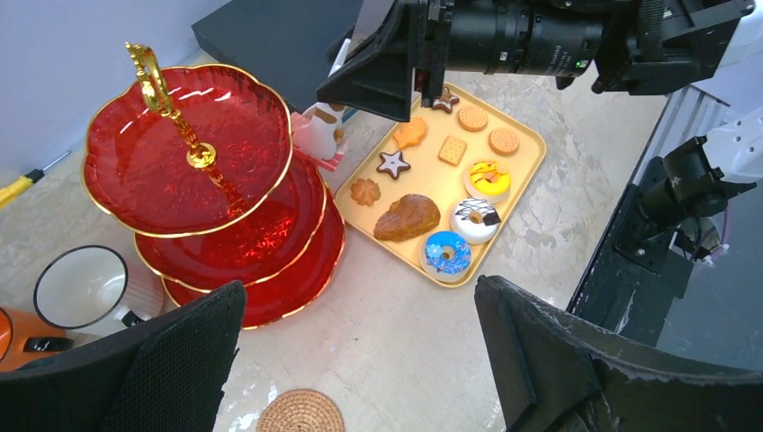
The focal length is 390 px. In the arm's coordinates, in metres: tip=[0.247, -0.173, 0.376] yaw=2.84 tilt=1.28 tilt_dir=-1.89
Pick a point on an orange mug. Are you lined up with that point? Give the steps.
Orange mug: at (32, 341)
Spot straight below the gripper: (363, 368)
Offset right in the picture: about -0.335 m
Offset up in the picture: about 0.017 m
Picture right, in the arm's axes = (cos(yaw), sin(yaw)) = (cos(2.84), sin(2.84)) = (-0.955, 0.297)
Picture up, in the arm's axes = (-sin(yaw), cos(yaw)) = (-0.297, -0.955)
Move = offset right * picture right + offset up * picture up = -0.335 * (-0.955, 0.297) + 0.017 * (-0.297, -0.955) = (0.315, -0.116) m
New position = tip + move = (0.247, -0.173) + (0.315, -0.116) = (0.562, -0.289) m
Distance to move = sqrt(0.315^2 + (-0.116)^2) = 0.336 m
Lined up (within 0.02 m)? 0.336 >= 0.02, so no
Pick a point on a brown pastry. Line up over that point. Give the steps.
Brown pastry: at (408, 220)
Spot straight below the gripper: (363, 368)
Offset right in the picture: about 0.057 m
Offset up in the picture: about 0.190 m
Picture right, in the arm's axes = (cos(yaw), sin(yaw)) = (cos(2.84), sin(2.84)) = (-0.955, 0.297)
Picture up, in the arm's axes = (-sin(yaw), cos(yaw)) = (-0.297, -0.955)
Move = offset right * picture right + offset up * picture up = 0.057 * (-0.955, 0.297) + 0.190 * (-0.297, -0.955) = (-0.111, -0.165) m
New position = tip + move = (0.247, -0.173) + (-0.111, -0.165) = (0.136, -0.338) m
Distance to move = sqrt((-0.111)^2 + (-0.165)^2) = 0.199 m
Lined up before moving (within 0.02 m)? 0.199 >= 0.02, so no
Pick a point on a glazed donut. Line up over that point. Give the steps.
Glazed donut: at (446, 251)
Spot straight below the gripper: (363, 368)
Offset right in the picture: about 0.106 m
Offset up in the picture: about 0.143 m
Picture right, in the arm's axes = (cos(yaw), sin(yaw)) = (cos(2.84), sin(2.84)) = (-0.955, 0.297)
Picture up, in the arm's axes = (-sin(yaw), cos(yaw)) = (-0.297, -0.955)
Move = offset right * picture right + offset up * picture up = 0.106 * (-0.955, 0.297) + 0.143 * (-0.297, -0.955) = (-0.144, -0.105) m
New position = tip + move = (0.247, -0.173) + (-0.144, -0.105) = (0.103, -0.278) m
Distance to move = sqrt((-0.144)^2 + (-0.105)^2) = 0.178 m
Lined up before moving (within 0.02 m)? 0.178 >= 0.02, so no
